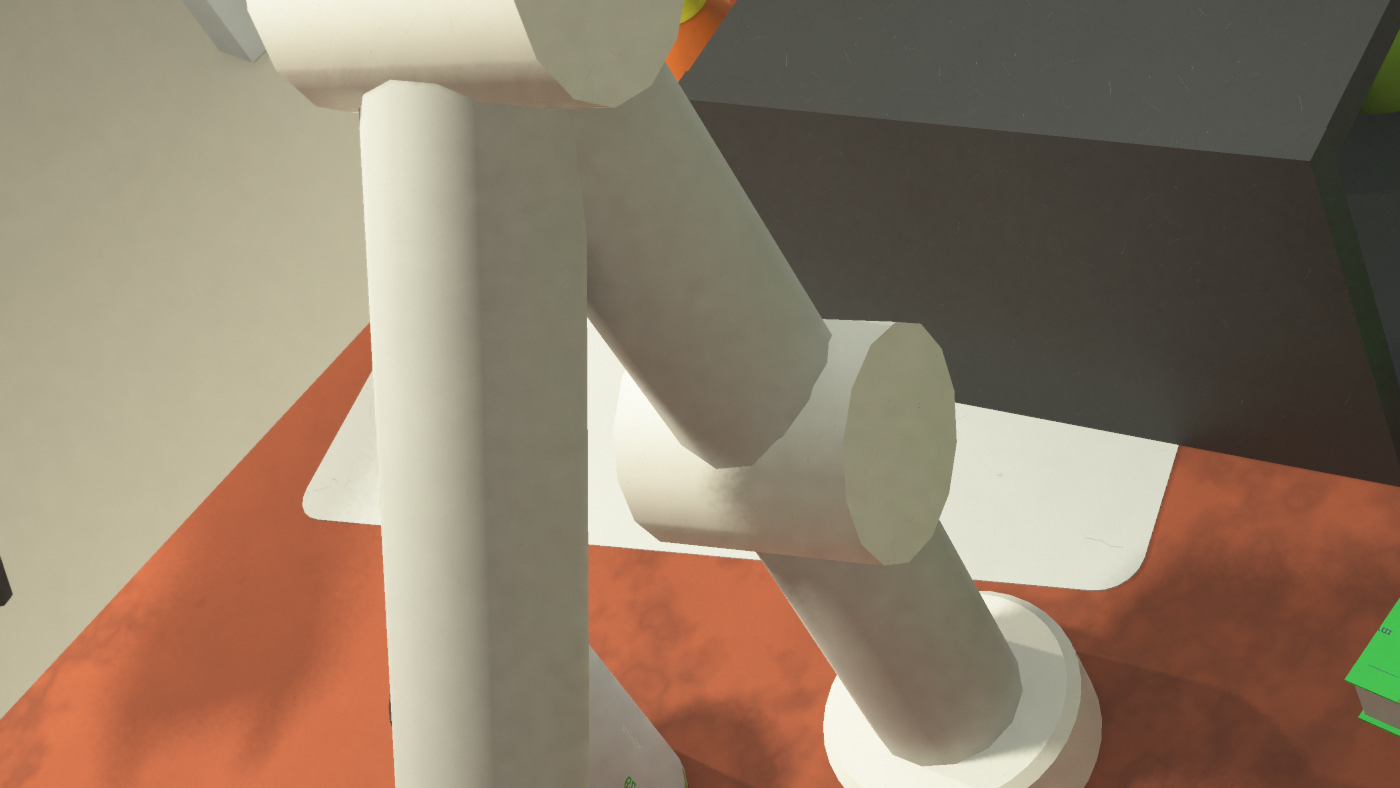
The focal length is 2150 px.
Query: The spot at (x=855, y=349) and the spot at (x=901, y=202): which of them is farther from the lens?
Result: the spot at (x=901, y=202)
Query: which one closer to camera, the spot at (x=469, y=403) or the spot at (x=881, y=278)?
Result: the spot at (x=469, y=403)
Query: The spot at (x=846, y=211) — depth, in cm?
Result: 82.8 cm
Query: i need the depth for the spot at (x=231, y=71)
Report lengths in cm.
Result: 284.9 cm
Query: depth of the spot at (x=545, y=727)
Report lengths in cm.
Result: 59.7 cm
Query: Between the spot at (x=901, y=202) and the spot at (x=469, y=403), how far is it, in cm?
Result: 30.0 cm
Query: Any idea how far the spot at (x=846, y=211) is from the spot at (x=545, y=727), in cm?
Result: 30.0 cm
